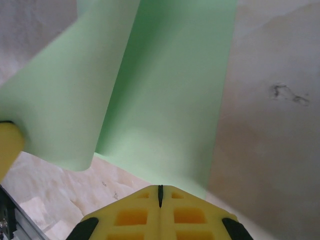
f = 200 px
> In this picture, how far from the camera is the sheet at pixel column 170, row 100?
Roughly 10.4 cm from the viewpoint.
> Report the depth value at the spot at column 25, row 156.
It's roughly 23.8 cm from the lens.
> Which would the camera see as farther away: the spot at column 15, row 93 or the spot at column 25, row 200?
The spot at column 25, row 200, by depth.
